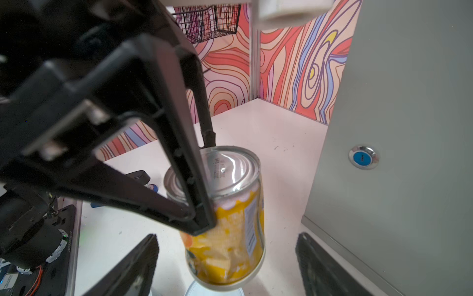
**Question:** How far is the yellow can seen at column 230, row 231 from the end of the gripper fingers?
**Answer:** Approximately 0.008 meters.

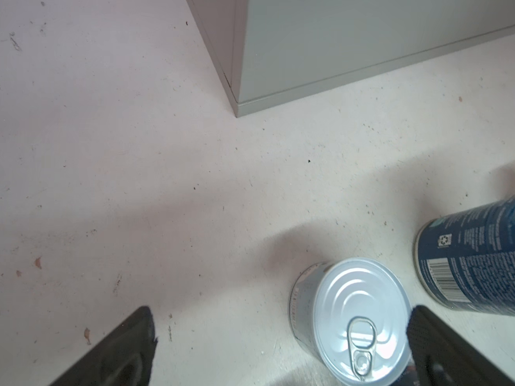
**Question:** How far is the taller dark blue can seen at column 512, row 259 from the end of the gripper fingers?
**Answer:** Approximately 0.175 meters.

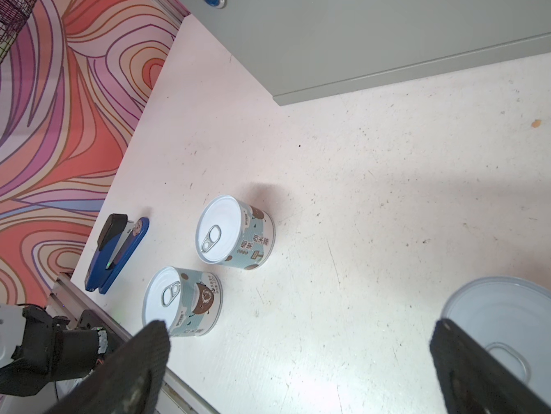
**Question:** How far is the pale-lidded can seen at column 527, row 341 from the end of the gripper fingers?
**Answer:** Approximately 0.142 meters.

